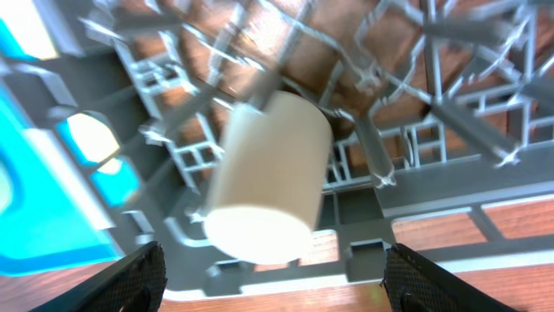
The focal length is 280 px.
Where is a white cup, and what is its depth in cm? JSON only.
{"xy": [270, 173], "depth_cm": 14.3}
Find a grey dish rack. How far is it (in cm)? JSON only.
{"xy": [415, 187], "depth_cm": 20.3}
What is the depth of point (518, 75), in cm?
18.0
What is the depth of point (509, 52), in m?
0.180
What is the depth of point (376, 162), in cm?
14.7
